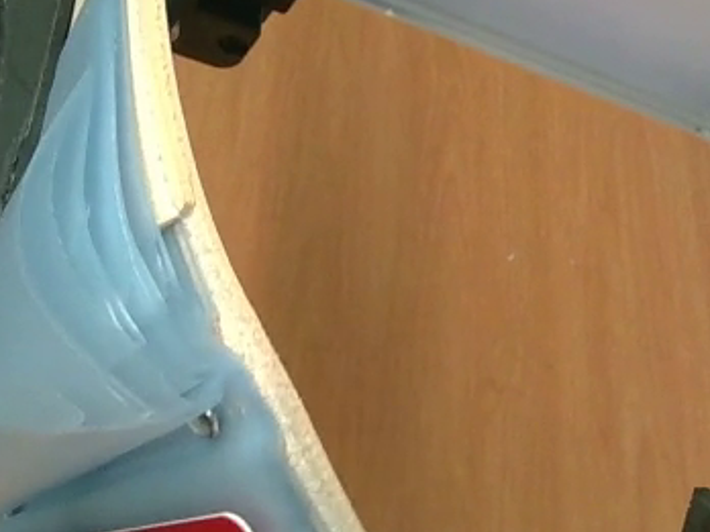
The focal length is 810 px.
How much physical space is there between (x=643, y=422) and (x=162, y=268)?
60.8 cm

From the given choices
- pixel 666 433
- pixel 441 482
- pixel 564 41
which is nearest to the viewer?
pixel 441 482

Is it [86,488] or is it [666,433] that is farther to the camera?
[666,433]

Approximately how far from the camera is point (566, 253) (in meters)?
0.669

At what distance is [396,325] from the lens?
1.867ft

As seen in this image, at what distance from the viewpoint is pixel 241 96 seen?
0.588m

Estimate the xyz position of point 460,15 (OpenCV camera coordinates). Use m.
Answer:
(0.102, -0.245, 0.785)

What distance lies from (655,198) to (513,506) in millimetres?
341

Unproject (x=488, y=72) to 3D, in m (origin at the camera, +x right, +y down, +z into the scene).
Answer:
(0.118, -0.172, 0.716)

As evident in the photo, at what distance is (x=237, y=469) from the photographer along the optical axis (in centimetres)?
9.2

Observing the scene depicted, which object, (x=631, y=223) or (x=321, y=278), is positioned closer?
(x=321, y=278)

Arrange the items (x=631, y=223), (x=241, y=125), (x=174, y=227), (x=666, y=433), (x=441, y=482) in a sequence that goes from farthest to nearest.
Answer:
(x=631, y=223) > (x=666, y=433) > (x=241, y=125) > (x=441, y=482) > (x=174, y=227)

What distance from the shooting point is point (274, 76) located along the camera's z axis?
60.9 cm

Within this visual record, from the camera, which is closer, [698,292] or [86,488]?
[86,488]

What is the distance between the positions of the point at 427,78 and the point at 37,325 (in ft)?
1.978

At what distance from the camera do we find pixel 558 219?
681mm

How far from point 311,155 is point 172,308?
509 millimetres

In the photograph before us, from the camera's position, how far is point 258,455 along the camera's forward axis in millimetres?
90

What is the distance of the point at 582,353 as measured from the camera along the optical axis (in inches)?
24.99

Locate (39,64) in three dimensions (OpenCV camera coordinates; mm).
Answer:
(-51, -32, 126)

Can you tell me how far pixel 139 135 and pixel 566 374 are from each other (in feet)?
1.854

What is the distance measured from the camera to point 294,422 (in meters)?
0.090
